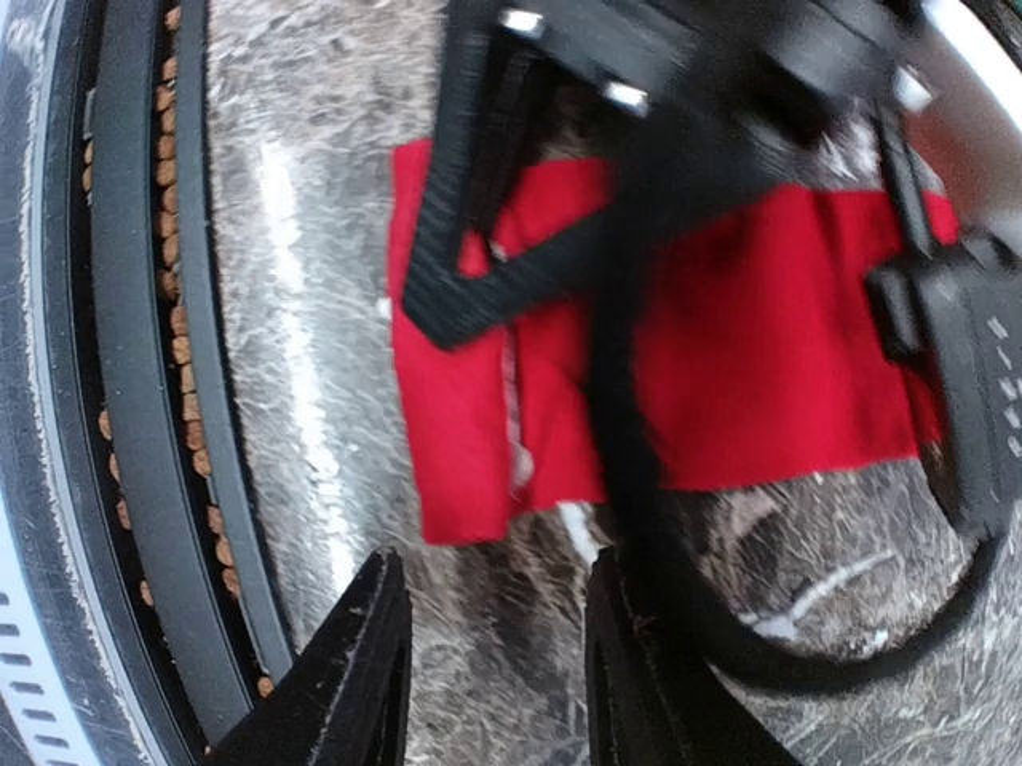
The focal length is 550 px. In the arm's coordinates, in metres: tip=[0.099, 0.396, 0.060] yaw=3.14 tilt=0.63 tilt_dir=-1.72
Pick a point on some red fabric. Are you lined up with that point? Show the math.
Red fabric: at (768, 383)
Spot straight below the gripper: (488, 531)
Error right in the image ≈ 0.068 m
Error up in the image ≈ 0.030 m
Image right, in the arm's axes = (cos(yaw), sin(yaw)) = (cos(3.14), sin(3.14)) = (-1.000, 0.002)
Image up, in the arm's axes = (-sin(yaw), cos(yaw)) = (-0.002, -1.000)
Move = error right × image right + error up × image up = 0.068 × (-1.000, 0.002) + 0.030 × (-0.002, -1.000) = (-0.068, -0.030) m
New position = tip + move = (0.099, 0.396) + (-0.068, -0.030) = (0.031, 0.366) m
Distance to move = √((-0.068)² + (-0.030)²) = 0.074 m
Lined up (within 0.02 m)? 0.074 ≥ 0.02, so no
